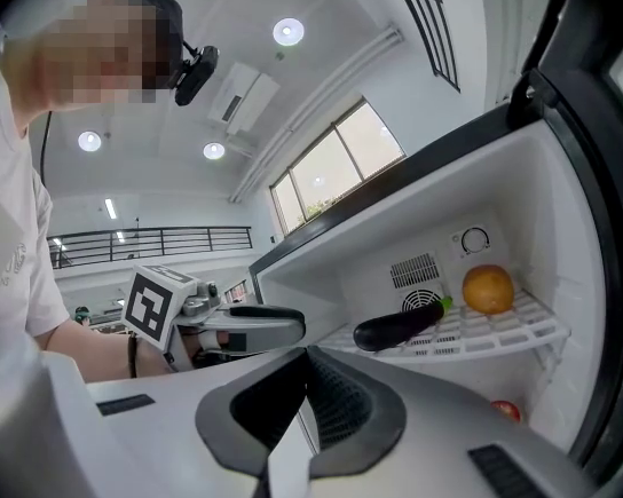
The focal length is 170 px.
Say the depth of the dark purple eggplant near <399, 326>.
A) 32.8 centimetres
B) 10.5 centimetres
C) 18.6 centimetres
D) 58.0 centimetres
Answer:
C
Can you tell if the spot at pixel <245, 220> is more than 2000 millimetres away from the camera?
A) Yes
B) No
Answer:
A
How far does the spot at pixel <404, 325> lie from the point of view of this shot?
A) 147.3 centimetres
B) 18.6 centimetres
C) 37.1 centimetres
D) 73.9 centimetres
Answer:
B
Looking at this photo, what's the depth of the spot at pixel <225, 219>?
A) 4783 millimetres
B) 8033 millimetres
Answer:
A
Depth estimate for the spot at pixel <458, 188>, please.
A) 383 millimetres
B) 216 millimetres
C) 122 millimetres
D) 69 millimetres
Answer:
C
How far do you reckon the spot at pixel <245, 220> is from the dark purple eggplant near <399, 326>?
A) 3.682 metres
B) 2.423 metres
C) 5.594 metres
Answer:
C
